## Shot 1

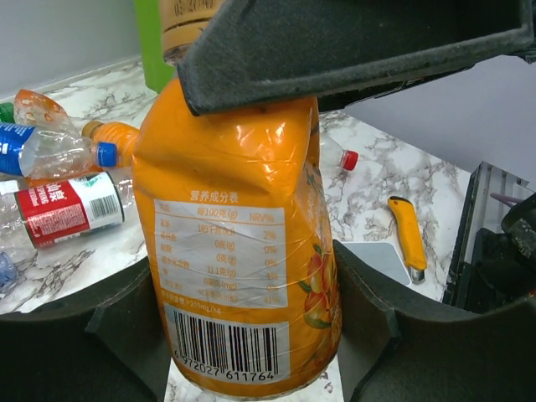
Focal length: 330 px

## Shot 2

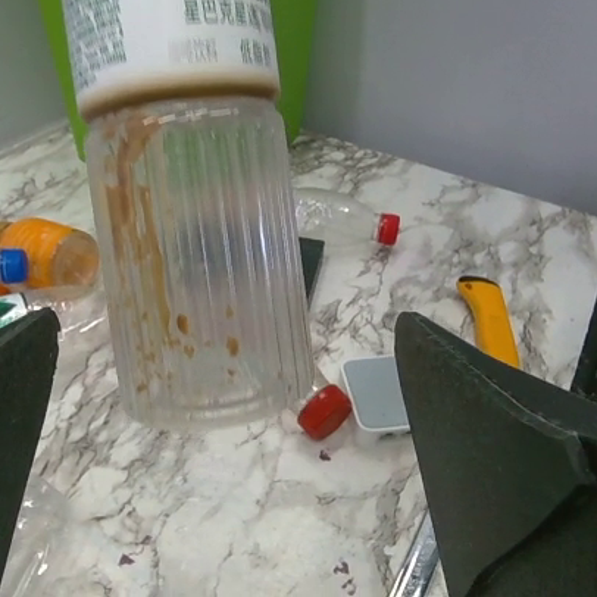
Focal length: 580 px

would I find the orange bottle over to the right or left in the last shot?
Left.
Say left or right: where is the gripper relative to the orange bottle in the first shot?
Right.
